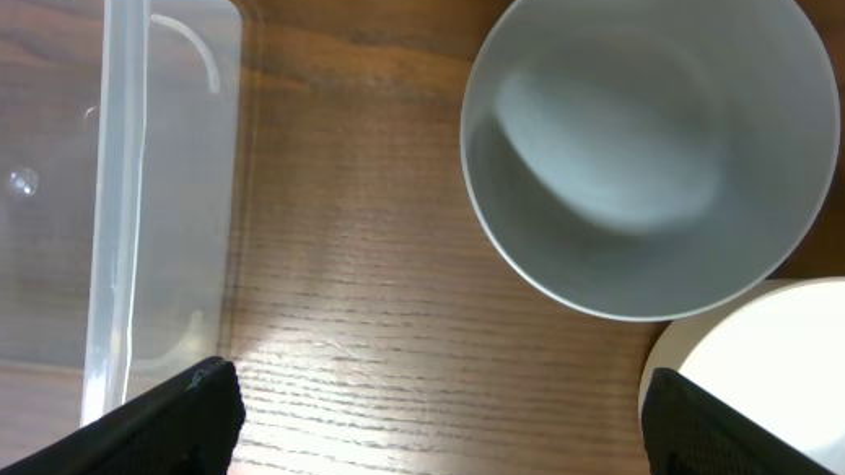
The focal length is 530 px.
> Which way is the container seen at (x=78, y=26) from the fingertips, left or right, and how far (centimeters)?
left 14 centimeters
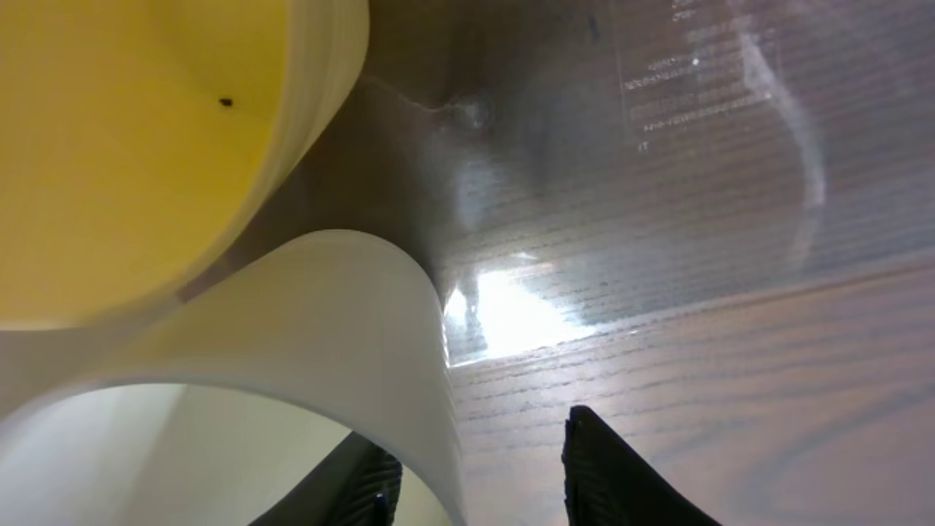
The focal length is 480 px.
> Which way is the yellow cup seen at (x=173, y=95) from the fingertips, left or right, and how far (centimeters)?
left 7 centimeters
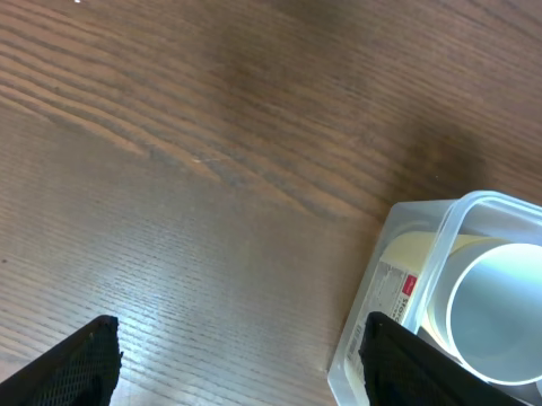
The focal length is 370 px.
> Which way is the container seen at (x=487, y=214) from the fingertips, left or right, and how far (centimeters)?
right 15 centimeters
